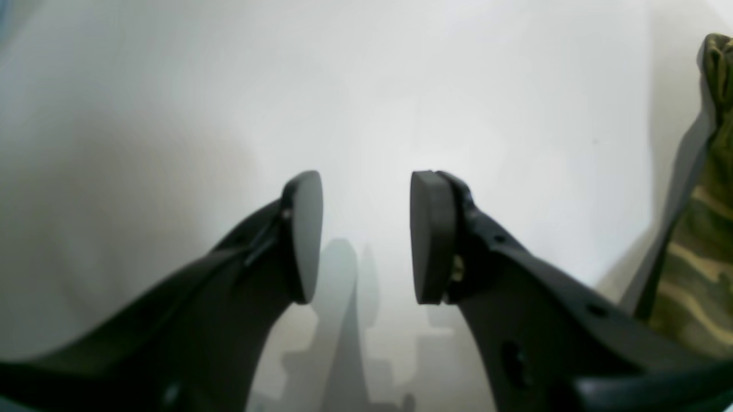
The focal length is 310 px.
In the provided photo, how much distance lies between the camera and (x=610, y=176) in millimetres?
198

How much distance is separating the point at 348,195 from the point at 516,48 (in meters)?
0.148

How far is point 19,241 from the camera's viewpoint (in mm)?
173

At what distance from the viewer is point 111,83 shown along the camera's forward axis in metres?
0.189

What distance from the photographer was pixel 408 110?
19.5 cm

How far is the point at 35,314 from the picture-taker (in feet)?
0.551

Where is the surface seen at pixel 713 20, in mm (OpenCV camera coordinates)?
(246, -137, 218)

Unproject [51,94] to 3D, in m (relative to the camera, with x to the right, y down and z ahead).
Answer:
(-0.197, -0.071, 0.186)

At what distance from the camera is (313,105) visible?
0.629 ft

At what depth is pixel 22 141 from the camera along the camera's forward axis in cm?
18.1

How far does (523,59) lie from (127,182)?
0.844ft

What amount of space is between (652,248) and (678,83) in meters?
0.118

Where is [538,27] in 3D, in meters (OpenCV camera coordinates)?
(0.111, -0.122, 0.207)

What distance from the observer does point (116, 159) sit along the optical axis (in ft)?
0.598

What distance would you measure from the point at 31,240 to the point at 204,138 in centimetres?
11.2

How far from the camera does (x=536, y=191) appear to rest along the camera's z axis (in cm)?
19.3

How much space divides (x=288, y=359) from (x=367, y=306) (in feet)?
0.169

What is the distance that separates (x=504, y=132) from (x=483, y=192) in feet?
0.137
